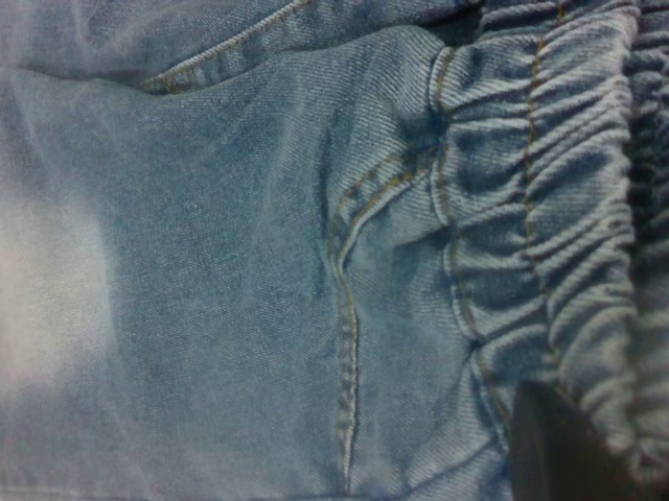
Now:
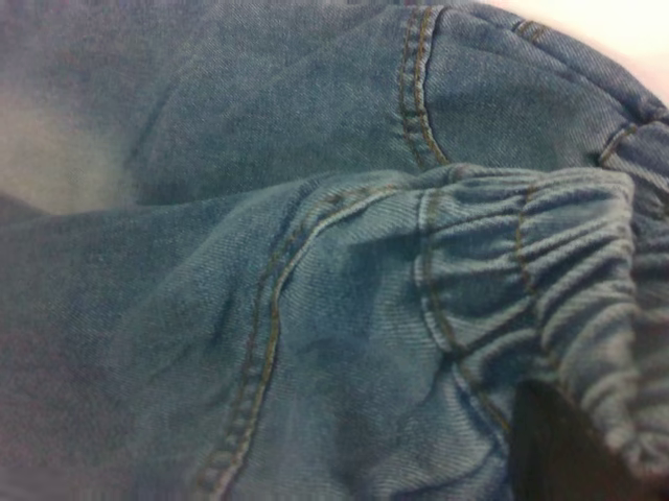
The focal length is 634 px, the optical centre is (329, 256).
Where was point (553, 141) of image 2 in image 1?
out of view
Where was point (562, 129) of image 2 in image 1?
out of view
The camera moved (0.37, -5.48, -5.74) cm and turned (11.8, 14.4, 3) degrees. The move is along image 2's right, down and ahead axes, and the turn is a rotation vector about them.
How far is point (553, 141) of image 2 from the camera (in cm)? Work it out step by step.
Same point in image 1: out of view, so can't triangulate
Estimated depth: about 23.6 cm
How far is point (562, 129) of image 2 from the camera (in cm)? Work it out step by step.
Same point in image 1: out of view, so can't triangulate
Estimated depth: about 23.5 cm
